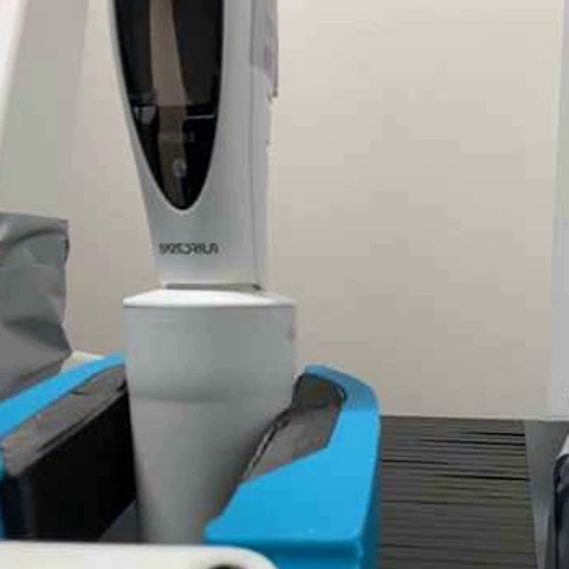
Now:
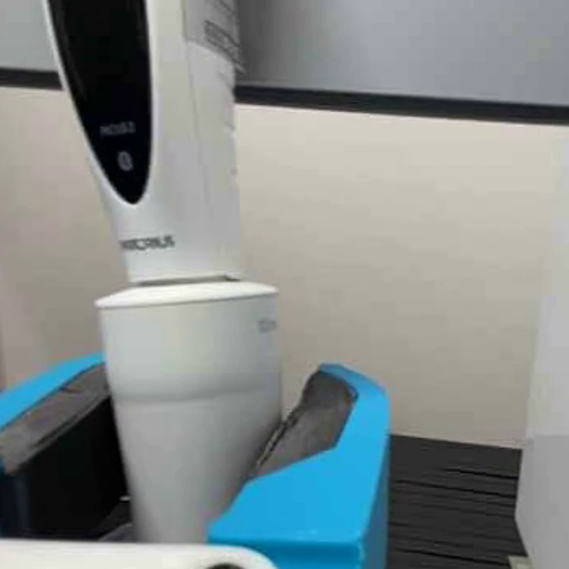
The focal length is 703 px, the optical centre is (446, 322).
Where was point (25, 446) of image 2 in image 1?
on the gripper
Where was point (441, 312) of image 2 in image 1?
[450, 312]
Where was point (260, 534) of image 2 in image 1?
on the gripper
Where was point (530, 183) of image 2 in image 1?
[522, 190]
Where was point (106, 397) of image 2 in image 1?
on the gripper
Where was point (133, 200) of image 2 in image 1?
moved
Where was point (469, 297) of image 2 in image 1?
[475, 296]
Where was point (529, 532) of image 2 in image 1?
hidden
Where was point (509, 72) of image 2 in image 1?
out of view
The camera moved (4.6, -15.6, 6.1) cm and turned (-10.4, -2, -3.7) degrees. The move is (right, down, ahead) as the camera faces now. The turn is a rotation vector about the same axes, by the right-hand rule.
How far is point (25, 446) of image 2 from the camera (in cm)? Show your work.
Match in image 1: it moves with the camera, so can't triangulate
Depth ~ 9.3 cm
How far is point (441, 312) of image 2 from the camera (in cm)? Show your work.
Match in image 1: (450, 312)
Lens distortion: small
With the camera's turn undone = (450, 312) rotated by (10.4, 2, 3.7) degrees = (480, 184)
Parallax in y = 184 - 312 = -128 px
Pixels from centre = 184 - 322 = -138 px
Depth = (focal length * move down - pixels from centre * move ahead) / parallax = (703 * (-15.6) - (-138) * 6.1) / (-128) = (-10966.8 - (-841.8)) / (-128) = -10125 / (-128) = 79.1 cm
